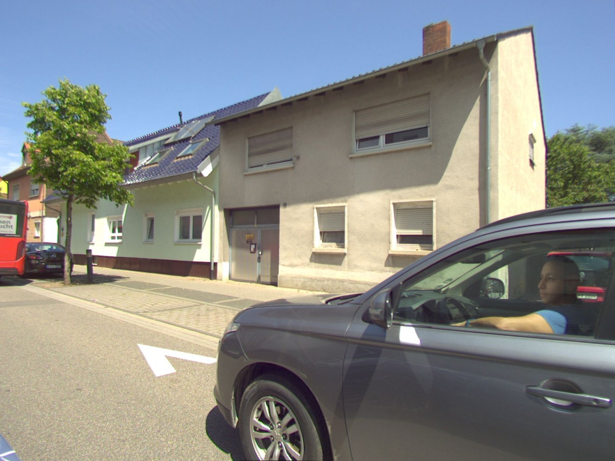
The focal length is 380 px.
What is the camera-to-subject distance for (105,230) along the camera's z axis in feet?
67.9

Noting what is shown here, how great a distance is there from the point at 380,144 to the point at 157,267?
36.8 feet

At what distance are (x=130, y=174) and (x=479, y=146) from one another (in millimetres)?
16163

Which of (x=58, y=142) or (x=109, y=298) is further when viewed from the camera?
(x=58, y=142)

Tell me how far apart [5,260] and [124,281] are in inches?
154

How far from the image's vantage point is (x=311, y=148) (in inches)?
479

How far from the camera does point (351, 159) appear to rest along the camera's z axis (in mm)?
11250

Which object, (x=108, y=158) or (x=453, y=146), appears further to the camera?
(x=108, y=158)

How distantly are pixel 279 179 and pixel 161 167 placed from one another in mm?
6948

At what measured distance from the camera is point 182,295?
35.9 ft

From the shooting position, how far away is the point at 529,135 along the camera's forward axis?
13.9m

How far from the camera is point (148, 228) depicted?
1836cm

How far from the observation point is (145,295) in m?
10.6

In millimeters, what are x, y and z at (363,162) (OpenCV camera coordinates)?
(1567, -1885, 11005)

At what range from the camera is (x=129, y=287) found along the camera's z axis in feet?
41.0

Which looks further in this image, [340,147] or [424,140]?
[340,147]

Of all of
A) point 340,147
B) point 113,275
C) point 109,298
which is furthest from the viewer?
point 113,275

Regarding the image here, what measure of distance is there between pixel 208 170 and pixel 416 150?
792 cm

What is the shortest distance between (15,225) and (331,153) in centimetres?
1026

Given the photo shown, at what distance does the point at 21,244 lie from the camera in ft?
38.5

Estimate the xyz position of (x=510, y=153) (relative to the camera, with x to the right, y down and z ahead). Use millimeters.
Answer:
(5249, -1941, 10353)

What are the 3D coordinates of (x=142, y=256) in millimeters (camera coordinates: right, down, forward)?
(-7971, 1231, 18042)

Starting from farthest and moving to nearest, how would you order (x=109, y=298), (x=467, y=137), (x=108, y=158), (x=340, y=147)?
(x=108, y=158), (x=340, y=147), (x=109, y=298), (x=467, y=137)
